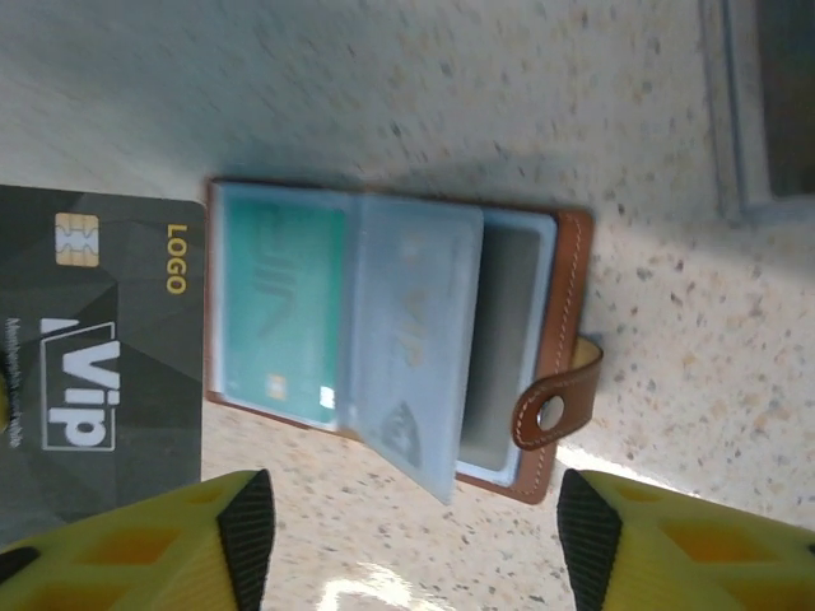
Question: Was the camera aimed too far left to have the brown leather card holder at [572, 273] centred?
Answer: yes

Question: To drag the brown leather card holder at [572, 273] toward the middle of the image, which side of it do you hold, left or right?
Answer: left

